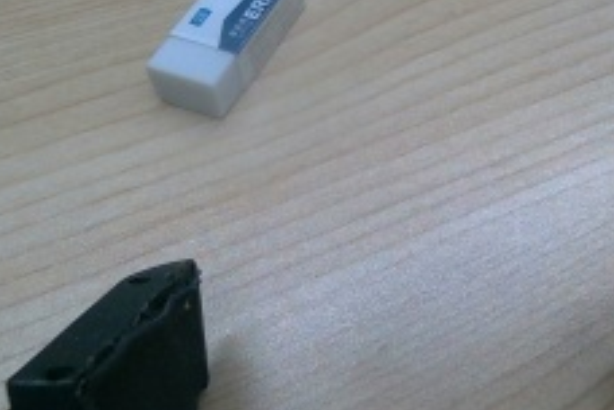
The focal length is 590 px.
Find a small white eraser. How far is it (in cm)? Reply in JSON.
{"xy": [211, 55], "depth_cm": 12.5}
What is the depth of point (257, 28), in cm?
12.9
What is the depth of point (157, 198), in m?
0.120
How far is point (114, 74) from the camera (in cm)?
13.7
